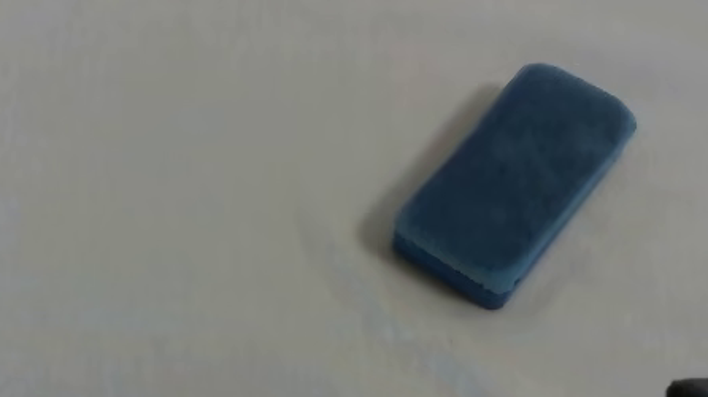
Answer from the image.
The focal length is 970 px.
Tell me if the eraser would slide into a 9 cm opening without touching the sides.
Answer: Yes
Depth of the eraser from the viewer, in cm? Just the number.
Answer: 39.0
